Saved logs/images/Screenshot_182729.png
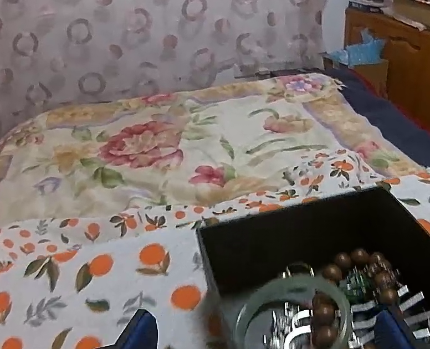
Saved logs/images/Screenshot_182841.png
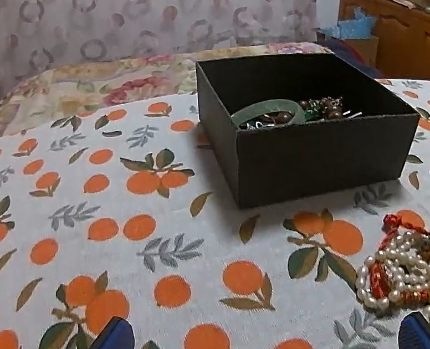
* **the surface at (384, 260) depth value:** 6.4 inches
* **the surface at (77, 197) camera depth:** 9.2 inches
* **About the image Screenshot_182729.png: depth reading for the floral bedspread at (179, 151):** 37.3 inches
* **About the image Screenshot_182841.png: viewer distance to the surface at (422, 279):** 5.9 inches
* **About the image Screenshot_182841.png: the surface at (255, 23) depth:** 79.3 inches
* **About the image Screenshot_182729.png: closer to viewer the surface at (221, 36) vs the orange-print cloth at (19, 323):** the orange-print cloth at (19, 323)
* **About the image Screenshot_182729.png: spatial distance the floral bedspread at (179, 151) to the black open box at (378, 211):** 30.5 inches
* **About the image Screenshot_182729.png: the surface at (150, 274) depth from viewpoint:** 9.4 inches
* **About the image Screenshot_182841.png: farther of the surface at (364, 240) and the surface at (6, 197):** the surface at (6, 197)
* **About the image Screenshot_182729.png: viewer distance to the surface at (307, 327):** 6.8 inches
